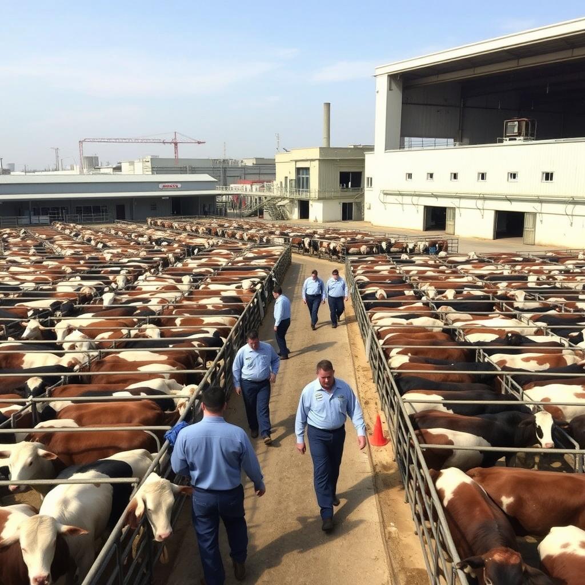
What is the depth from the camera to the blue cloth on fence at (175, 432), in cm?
515.2
